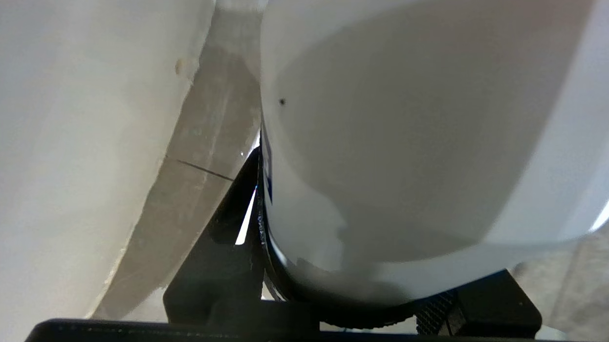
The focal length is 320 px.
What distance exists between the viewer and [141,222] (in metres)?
0.376

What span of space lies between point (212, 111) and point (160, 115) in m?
0.060

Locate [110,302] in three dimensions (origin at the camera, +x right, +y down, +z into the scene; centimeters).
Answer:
(-22.9, 15.5, 36.8)

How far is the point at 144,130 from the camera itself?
347mm

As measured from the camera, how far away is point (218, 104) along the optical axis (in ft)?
1.277

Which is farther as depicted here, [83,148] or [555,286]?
[555,286]

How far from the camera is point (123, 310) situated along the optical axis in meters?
0.368

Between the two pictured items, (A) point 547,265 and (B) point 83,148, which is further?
(A) point 547,265

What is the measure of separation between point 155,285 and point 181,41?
285 millimetres

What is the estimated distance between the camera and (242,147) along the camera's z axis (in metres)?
0.393

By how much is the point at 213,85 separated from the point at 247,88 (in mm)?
42

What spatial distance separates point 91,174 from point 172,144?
9.7cm

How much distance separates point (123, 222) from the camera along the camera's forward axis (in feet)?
1.195

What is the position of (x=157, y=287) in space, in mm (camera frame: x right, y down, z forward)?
(-174, 138, 369)

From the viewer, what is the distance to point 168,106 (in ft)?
1.206

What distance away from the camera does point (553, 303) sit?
1.329ft

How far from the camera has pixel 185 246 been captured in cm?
37.8

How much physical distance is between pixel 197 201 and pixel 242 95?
0.464 feet

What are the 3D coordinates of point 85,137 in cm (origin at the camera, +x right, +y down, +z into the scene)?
(-20.6, -3.1, 29.4)

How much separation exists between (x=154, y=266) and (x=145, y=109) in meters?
0.183
